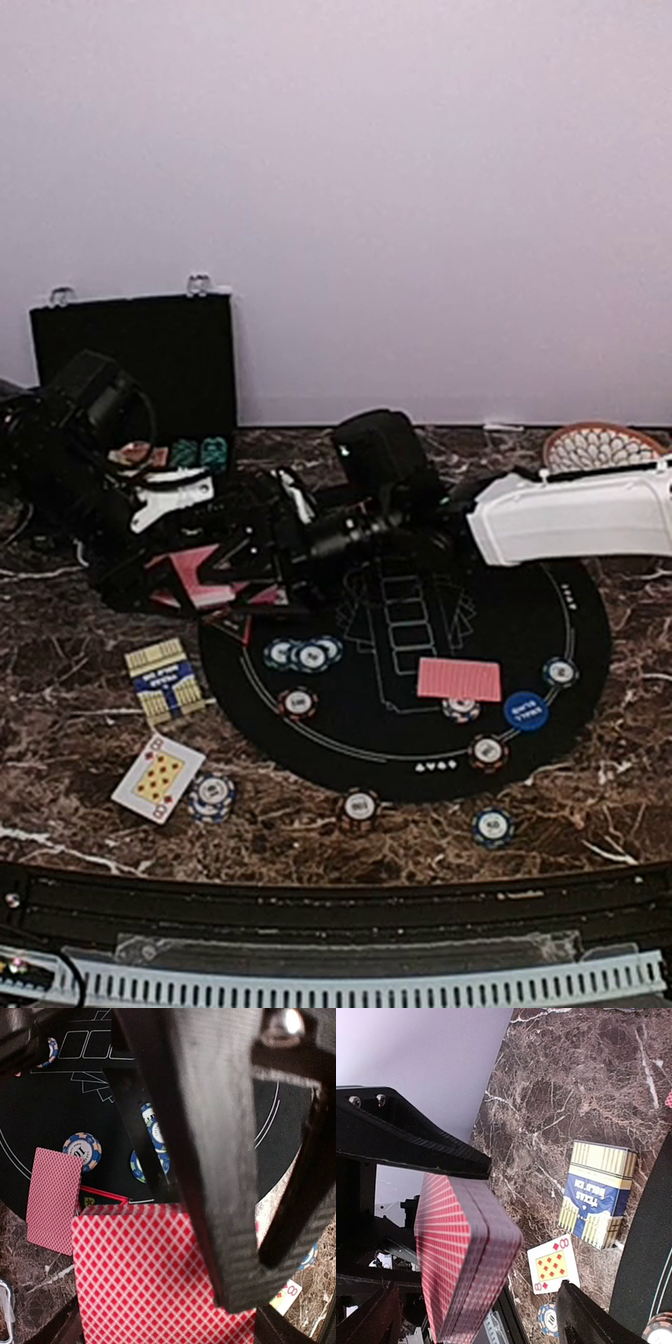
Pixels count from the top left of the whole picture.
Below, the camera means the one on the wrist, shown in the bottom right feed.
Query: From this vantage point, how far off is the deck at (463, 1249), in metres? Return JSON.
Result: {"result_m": 0.064}
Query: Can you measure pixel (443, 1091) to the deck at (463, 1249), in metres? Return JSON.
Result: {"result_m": 0.501}
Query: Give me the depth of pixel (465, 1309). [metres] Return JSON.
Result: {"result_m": 0.072}
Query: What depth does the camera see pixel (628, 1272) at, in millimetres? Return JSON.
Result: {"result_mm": 180}
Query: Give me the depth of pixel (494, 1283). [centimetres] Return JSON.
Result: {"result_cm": 6.9}
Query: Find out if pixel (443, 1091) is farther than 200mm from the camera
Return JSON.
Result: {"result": true}
